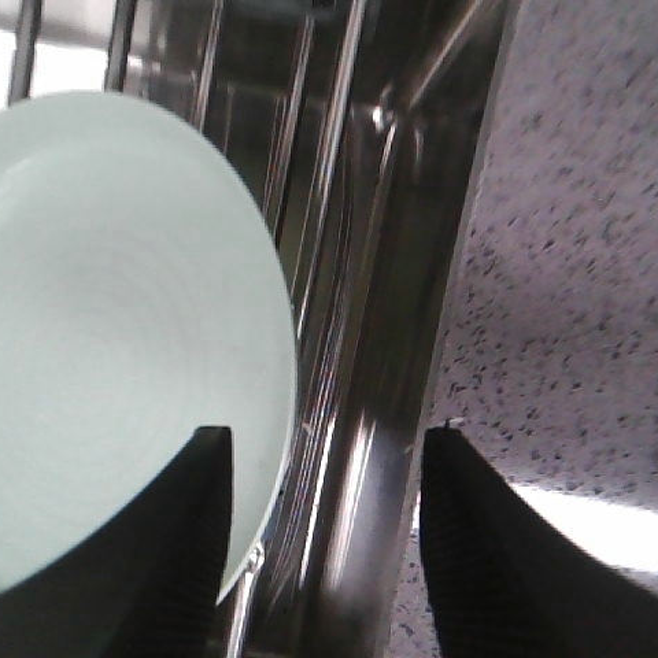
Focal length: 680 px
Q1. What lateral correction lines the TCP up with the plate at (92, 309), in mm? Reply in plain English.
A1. Something like 82 mm left.

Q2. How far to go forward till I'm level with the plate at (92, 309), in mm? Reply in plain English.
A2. 120 mm along the approach axis.

